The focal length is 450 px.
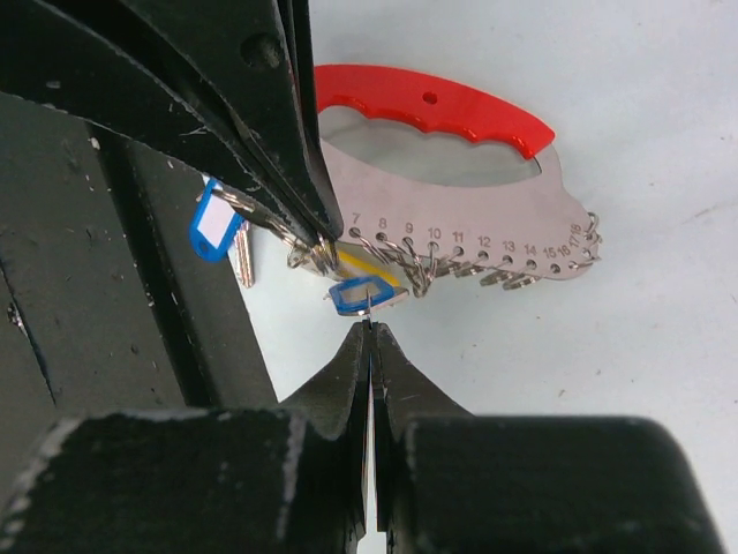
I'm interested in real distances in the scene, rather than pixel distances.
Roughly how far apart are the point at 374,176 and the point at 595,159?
0.11m

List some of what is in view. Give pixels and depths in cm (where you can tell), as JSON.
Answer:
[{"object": "keyring", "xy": [461, 196]}, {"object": "blue-framed key tag", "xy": [363, 294], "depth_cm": 16.0}]

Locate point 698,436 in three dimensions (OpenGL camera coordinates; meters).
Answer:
(0.163, -0.079, -0.225)

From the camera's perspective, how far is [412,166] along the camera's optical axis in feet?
0.69

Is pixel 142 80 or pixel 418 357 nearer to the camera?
pixel 142 80

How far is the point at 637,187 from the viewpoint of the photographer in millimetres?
211

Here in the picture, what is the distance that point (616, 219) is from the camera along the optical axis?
8.37 inches

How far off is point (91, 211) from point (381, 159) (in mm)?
138

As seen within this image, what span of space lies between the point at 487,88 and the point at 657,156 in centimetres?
8.7

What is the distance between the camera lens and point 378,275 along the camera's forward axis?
0.570ft

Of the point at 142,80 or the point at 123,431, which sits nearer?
the point at 123,431

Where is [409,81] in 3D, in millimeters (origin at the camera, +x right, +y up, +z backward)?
(16, 88, -200)

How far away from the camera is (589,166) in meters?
0.21

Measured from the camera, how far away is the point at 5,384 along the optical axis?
0.22m

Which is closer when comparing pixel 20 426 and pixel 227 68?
pixel 227 68

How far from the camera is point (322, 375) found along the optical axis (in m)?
0.10

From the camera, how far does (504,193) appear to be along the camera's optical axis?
185mm

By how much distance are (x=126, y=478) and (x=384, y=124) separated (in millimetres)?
197
